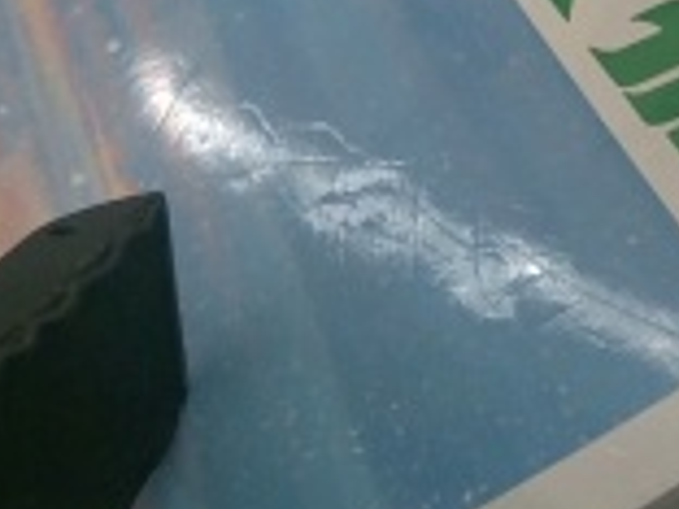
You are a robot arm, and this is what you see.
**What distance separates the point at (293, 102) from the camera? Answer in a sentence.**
Seen from the camera, the point at (293, 102) lies at a depth of 13.2 centimetres.

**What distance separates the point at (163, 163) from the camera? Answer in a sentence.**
Seen from the camera, the point at (163, 163) lies at a depth of 12.5 centimetres.

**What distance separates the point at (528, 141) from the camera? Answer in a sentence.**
Seen from the camera, the point at (528, 141) lies at a depth of 11.9 centimetres.

